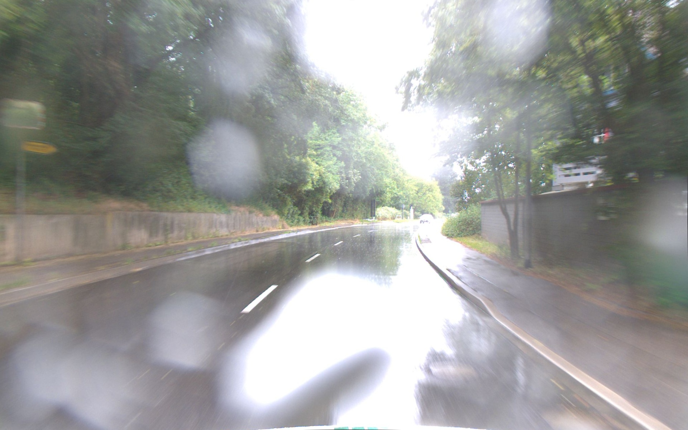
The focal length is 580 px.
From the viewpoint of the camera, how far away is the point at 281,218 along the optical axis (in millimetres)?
40908

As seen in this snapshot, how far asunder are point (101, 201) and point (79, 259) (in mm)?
3147

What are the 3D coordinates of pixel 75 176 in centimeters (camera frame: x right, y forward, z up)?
(-855, 1804, 104)

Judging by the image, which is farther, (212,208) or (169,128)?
(212,208)

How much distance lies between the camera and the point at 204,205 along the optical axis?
26337 mm

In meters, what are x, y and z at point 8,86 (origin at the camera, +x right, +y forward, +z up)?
(-8.32, 14.13, 2.91)

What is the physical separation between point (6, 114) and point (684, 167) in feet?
43.9

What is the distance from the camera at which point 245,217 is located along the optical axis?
3255 cm

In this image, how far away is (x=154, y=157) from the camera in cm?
2103

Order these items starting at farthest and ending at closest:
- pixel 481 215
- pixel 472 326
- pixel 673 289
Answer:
1. pixel 481 215
2. pixel 673 289
3. pixel 472 326

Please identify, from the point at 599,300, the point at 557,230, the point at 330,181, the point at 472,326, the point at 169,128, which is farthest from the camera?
the point at 330,181

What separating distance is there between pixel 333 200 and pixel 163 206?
3936 centimetres

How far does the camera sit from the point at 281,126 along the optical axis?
38.9m

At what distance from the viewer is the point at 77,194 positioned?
16922 mm

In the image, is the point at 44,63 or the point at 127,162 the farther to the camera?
the point at 127,162

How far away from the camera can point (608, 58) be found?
10.7 m

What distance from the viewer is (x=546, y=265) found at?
47.6ft

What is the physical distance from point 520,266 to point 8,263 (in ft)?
39.1

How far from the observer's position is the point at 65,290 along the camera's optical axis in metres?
10.5

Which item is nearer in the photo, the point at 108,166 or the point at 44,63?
the point at 44,63

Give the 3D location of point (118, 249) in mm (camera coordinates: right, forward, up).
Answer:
(-7033, 17613, -1105)

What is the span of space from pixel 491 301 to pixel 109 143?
44.1 feet

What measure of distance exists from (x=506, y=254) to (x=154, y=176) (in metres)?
12.6
